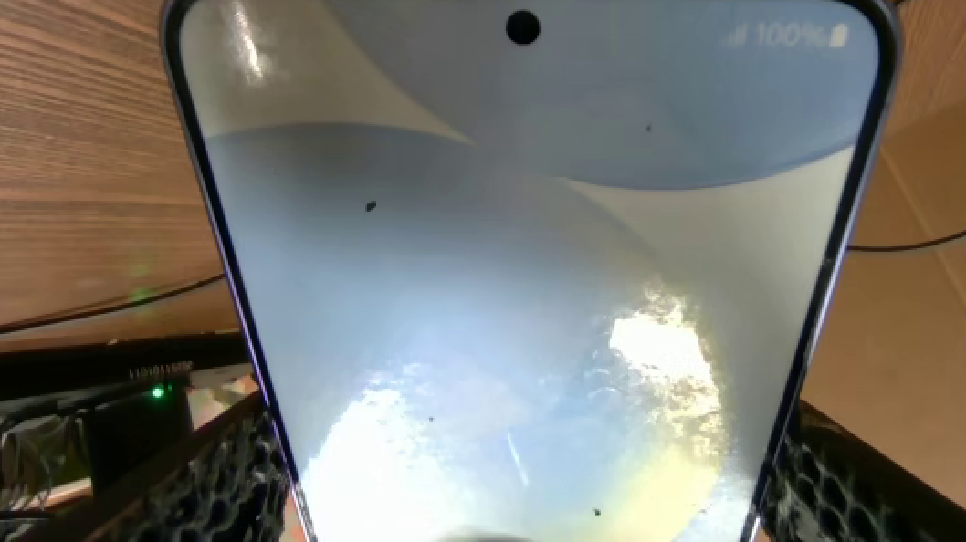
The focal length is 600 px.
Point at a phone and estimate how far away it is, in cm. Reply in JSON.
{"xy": [530, 156], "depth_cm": 6.5}
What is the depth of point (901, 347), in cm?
67.6
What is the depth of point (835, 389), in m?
0.701
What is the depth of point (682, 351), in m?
0.077
